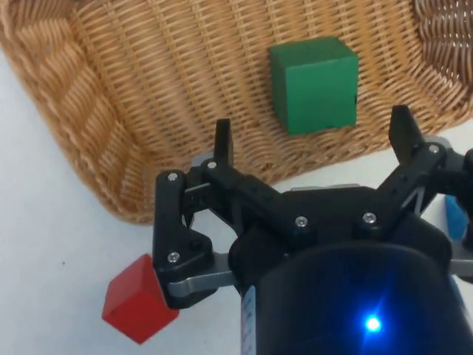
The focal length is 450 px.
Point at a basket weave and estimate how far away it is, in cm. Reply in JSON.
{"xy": [130, 80], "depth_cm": 33.7}
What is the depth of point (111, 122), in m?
0.342
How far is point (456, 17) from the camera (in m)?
0.309
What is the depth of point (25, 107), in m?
0.354
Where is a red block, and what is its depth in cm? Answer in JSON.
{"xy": [135, 308], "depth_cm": 39.4}
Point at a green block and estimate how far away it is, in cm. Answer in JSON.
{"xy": [314, 72], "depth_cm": 29.4}
